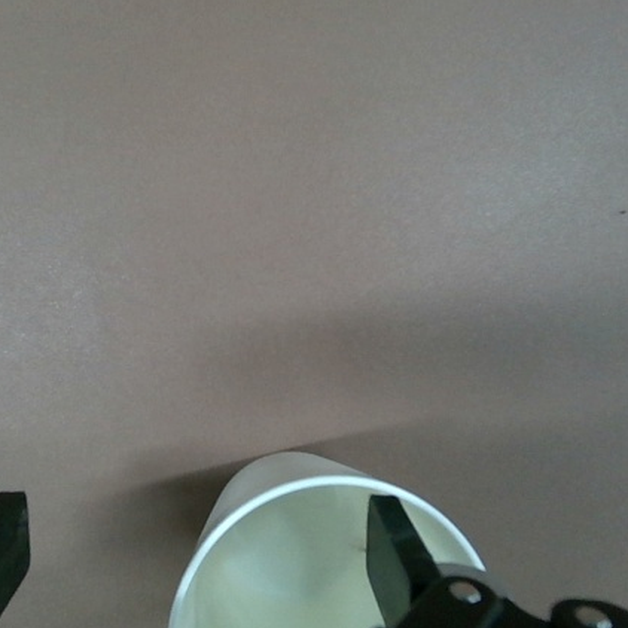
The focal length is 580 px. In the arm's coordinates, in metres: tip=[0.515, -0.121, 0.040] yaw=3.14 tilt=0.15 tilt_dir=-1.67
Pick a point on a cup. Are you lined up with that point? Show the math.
Cup: pixel (274, 587)
Going straight down, the gripper lands at: (197, 528)
Gap right in the image ~ 0.024 m
Gap up in the image ~ -0.034 m
Image right, in the arm's axes = (cos(yaw), sin(yaw)) = (cos(3.14), sin(3.14)) = (-1.000, 0.002)
Image up, in the arm's axes = (-sin(yaw), cos(yaw)) = (-0.002, -1.000)
Move = gap right * image right + gap up * image up = 0.024 * (-1.000, 0.002) + (-0.034) * (-0.002, -1.000) = (-0.024, 0.034) m
New position = tip + move = (0.515, -0.121) + (-0.024, 0.034) = (0.491, -0.087) m
Length of the move = sqrt((-0.024)**2 + 0.034**2) = 0.042 m
Lined up (within 0.02 m)? 0.042 >= 0.02, so no
